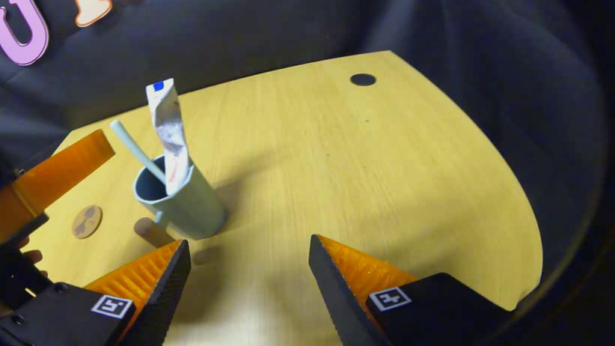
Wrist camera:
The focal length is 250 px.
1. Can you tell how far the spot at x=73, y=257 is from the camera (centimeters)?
The distance between the lens and the spot at x=73, y=257 is 22.7 centimeters.
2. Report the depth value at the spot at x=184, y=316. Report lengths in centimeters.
Looking through the camera, the spot at x=184, y=316 is about 18.9 centimeters away.
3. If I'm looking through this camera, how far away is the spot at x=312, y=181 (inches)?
The camera is separated from the spot at x=312, y=181 by 12.2 inches.
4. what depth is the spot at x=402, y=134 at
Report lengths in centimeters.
The distance between the lens and the spot at x=402, y=134 is 34.3 centimeters.
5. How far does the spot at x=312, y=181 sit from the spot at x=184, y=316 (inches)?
The spot at x=184, y=316 and the spot at x=312, y=181 sit about 9.5 inches from each other.
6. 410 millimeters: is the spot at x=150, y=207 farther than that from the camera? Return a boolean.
false
